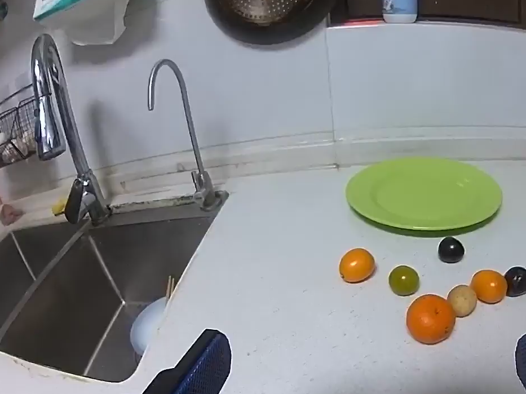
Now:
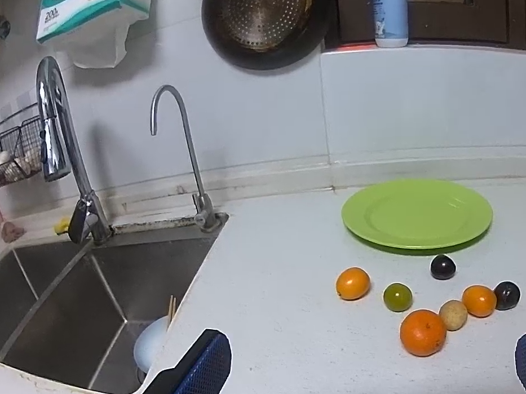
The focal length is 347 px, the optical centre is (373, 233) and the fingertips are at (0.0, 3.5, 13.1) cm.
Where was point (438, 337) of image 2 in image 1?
[447, 324]
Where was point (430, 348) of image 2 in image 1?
[438, 335]
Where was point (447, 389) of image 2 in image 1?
[455, 380]
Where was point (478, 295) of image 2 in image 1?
[488, 280]
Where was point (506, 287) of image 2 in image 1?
[517, 272]
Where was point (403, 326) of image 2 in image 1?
[410, 311]
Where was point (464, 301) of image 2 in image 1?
[474, 286]
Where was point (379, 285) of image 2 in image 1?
[384, 267]
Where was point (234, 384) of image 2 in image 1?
[231, 371]
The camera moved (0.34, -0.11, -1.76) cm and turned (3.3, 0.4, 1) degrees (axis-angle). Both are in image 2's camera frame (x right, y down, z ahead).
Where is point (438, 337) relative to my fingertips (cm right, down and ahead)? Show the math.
In image 1: (447, 324)
Lens distortion: small
With the camera's turn undone = (447, 324) rotated by (-3.3, -0.4, -1) degrees = (447, 344)
Parallax in x = 447 - 438 = 9 px, too small to triangulate
Depth by eye: about 28.2 cm
Right of the camera: about 5.6 cm
Down from the camera: about 8.8 cm
Offset = (right, down, depth) - fingertips = (5.6, 8.8, 28.2) - (0.0, 3.5, 13.1) = (5.6, 5.3, 15.1) cm
Between the fingers? no
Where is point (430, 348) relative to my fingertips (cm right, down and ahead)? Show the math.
In image 1: (438, 335)
Lens distortion: small
With the camera's turn undone = (438, 335) rotated by (-3.3, -0.4, -1) degrees = (439, 356)
Parallax in x = 439 - 430 = 9 px, too small to triangulate
Depth by eye: about 28.0 cm
Right of the camera: about 4.9 cm
Down from the camera: about 9.7 cm
Offset = (right, down, depth) - fingertips = (4.9, 9.7, 28.0) - (0.0, 3.5, 13.1) = (4.9, 6.2, 14.9) cm
Between the fingers? no
